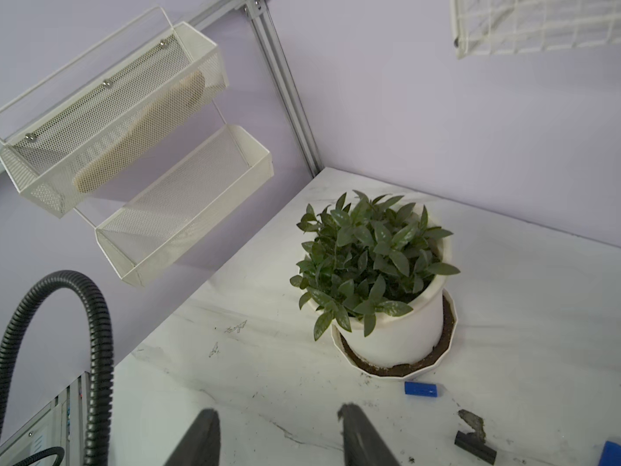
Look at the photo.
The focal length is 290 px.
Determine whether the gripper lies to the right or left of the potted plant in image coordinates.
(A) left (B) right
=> A
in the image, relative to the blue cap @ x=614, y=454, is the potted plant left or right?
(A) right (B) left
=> B
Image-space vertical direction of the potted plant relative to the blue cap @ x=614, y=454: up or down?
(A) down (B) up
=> B
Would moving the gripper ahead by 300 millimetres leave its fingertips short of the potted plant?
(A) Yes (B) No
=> B
